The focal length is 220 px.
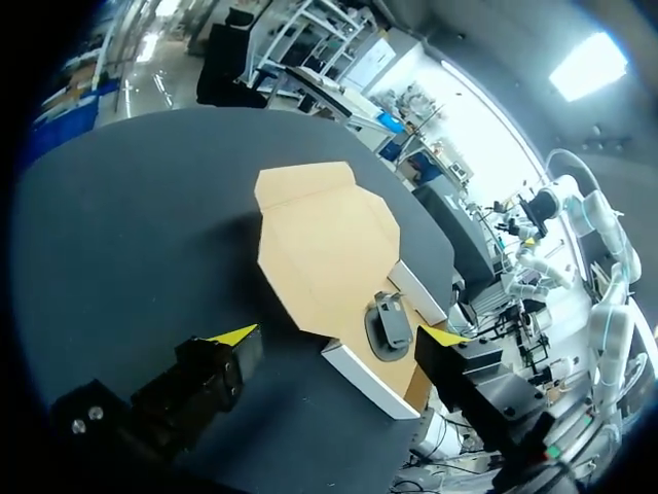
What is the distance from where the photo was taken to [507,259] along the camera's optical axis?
3.17 metres

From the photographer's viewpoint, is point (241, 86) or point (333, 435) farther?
point (241, 86)

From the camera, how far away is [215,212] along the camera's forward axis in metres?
0.23

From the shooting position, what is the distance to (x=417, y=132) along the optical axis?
3615 millimetres

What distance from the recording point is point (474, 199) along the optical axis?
12.348ft

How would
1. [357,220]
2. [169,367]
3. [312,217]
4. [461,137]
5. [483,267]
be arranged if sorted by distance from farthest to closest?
[461,137] > [483,267] > [357,220] > [312,217] > [169,367]

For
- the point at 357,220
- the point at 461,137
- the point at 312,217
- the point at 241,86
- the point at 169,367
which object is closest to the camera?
the point at 169,367

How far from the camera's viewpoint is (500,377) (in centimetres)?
5.2

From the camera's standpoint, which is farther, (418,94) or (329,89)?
(418,94)

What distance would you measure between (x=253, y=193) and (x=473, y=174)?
182.58 inches

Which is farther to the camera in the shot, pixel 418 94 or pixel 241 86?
pixel 418 94

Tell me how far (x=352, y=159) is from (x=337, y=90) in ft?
4.32

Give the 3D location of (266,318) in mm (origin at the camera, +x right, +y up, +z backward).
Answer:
(-73, -65, -205)

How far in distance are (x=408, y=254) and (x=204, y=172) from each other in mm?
425

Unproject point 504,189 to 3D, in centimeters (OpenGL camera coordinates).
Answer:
(336.8, 132.0, -331.6)

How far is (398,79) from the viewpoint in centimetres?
345.3

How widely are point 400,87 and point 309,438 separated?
210.13 inches

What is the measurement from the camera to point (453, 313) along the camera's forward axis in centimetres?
156.9

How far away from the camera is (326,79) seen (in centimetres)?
129.4

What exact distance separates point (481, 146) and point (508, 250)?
2.16 meters

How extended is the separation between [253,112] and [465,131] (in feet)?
14.93

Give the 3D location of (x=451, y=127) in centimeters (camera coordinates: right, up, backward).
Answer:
(232.0, 261.9, -343.8)

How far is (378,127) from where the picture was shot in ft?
4.95
